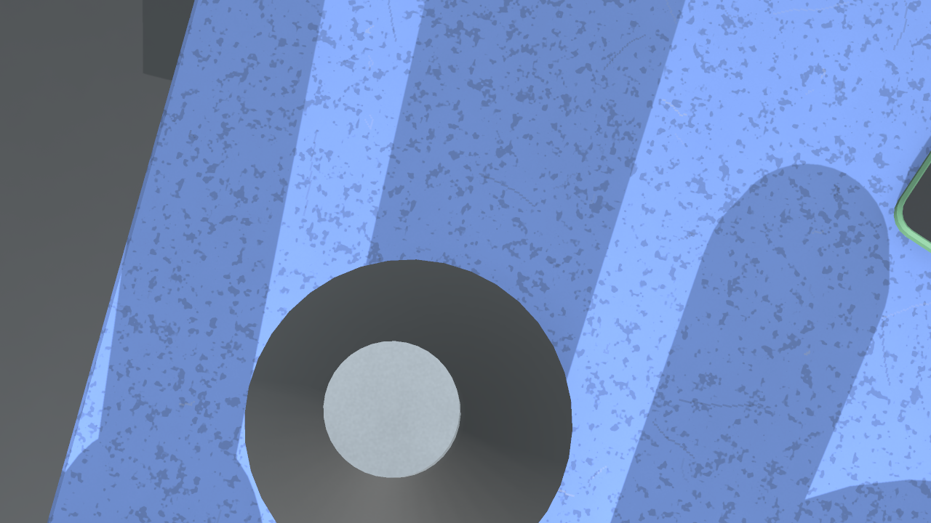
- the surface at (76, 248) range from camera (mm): 1400
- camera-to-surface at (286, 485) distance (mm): 415
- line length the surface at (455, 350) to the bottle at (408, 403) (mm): 39
